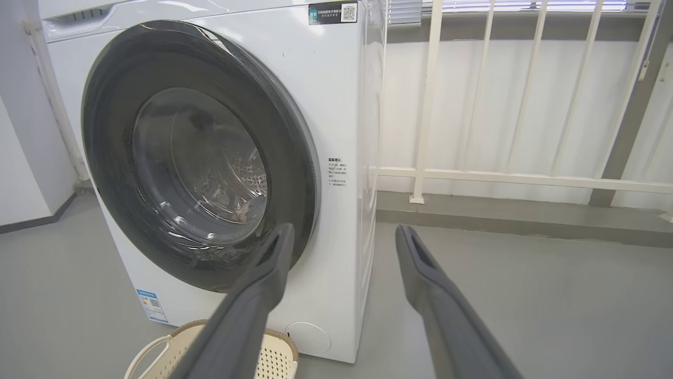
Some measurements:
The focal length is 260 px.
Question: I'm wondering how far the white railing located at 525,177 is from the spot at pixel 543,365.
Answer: 36.6 inches

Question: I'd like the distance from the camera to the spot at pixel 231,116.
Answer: 17.2 inches

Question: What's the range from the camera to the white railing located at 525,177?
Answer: 48.3 inches

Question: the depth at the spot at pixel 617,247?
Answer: 42.1 inches

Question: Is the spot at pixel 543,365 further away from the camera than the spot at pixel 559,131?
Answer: no

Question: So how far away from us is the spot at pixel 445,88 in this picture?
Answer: 48.6 inches

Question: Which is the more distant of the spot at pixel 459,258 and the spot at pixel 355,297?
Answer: the spot at pixel 459,258

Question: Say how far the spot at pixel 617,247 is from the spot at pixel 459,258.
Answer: 29.9 inches

